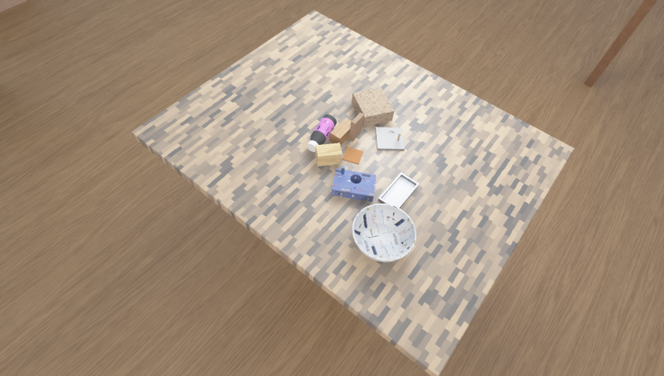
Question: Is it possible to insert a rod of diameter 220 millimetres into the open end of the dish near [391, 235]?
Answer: No.

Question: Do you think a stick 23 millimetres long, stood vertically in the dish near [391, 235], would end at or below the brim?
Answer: Yes.

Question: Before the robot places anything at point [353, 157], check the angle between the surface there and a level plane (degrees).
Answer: Approx. 1°.

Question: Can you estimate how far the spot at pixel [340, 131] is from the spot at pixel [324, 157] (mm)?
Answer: Approx. 100 millimetres.

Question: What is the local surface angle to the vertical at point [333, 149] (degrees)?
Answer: Approx. 90°.

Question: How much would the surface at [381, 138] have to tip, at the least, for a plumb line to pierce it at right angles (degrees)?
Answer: Approx. 0°.

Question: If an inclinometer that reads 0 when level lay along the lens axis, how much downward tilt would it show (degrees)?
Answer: Approx. 56°.

